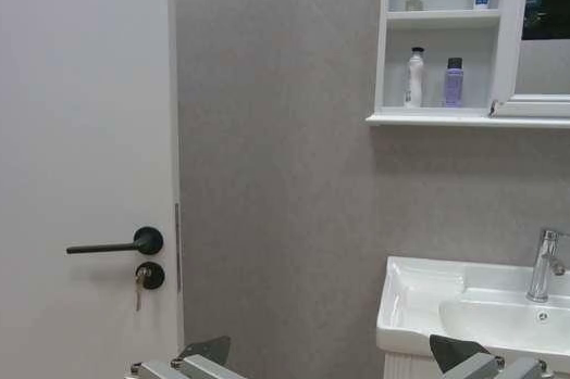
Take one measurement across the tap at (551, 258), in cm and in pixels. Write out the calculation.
Actual span ~ 18.5 cm
Opposite edges: (541, 301), (558, 233)
Span in the image = sqrt((558 - 541)**2 + (301 - 233)**2) = 70 px
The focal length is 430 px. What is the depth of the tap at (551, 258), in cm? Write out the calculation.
Distance = focal length * actual span / span in the image = 430 * 18.5 / 70 = 113.6 cm
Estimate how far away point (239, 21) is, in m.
1.22
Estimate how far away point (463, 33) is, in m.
1.10
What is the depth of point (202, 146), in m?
1.31
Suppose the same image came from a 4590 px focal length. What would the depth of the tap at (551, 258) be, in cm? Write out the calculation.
Distance = focal length * actual span / span in the image = 4590 * 18.5 / 70 = 1213.1 cm
